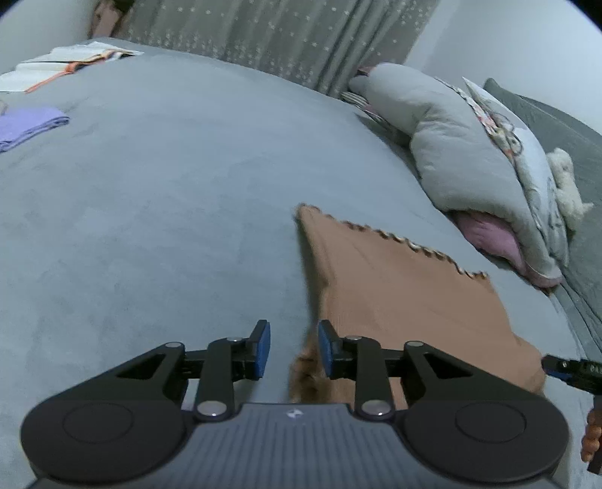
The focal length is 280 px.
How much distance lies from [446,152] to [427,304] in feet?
1.619

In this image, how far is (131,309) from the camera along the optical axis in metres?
0.170

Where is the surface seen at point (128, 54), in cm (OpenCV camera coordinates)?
(-63.5, -78.0, 70.4)

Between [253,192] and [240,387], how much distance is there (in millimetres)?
233

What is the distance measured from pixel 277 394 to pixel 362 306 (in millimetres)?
99

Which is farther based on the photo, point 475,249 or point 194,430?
point 475,249

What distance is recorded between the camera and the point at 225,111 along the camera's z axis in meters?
0.506

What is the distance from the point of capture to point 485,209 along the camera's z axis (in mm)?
522

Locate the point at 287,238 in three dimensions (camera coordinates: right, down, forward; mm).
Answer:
(-8, -22, 293)

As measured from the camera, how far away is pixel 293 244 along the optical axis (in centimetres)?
28.9

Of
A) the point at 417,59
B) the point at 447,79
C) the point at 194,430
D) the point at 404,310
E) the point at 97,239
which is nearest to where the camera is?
the point at 194,430

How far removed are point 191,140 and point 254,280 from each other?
0.265m

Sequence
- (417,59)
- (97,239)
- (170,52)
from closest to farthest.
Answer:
(97,239) → (170,52) → (417,59)

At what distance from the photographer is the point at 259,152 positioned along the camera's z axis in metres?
0.418

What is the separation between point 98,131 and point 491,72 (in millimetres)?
2080

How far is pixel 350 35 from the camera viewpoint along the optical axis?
5.366 ft

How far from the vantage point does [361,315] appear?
0.703 ft

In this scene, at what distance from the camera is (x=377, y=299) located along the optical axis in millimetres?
243

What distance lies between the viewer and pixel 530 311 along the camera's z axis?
0.462 m

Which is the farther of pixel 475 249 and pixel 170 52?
pixel 170 52

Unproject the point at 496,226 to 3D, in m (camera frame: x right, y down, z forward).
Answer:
(0.463, -0.075, 0.519)

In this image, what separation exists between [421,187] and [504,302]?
0.368 meters

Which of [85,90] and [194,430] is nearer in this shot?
[194,430]
